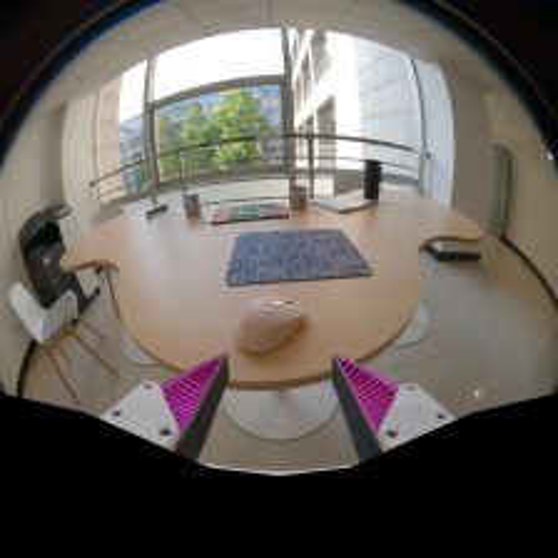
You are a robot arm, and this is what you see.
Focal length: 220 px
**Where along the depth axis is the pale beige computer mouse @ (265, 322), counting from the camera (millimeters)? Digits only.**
283

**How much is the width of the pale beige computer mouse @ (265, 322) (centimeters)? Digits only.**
6.5

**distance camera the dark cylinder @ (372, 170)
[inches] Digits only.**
35.2

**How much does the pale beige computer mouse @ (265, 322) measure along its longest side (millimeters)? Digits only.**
95

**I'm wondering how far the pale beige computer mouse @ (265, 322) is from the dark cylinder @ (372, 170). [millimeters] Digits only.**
965

